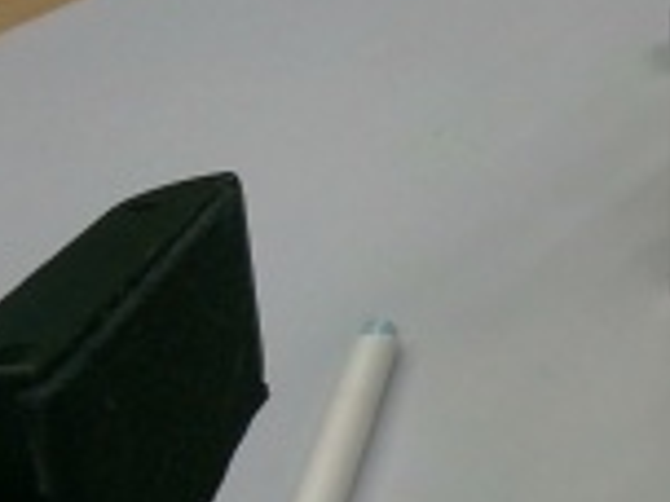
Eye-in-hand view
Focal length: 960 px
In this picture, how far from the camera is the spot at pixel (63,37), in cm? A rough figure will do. Somewhere near 47 cm.
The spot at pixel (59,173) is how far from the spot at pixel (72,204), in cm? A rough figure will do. About 2 cm.
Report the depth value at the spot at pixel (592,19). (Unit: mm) 390 mm, roughly.
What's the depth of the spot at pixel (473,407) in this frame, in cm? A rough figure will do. Roughly 26 cm from the viewpoint.
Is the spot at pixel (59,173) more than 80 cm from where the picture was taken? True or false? false
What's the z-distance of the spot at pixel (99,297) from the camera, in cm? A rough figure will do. Somewhere near 8 cm.
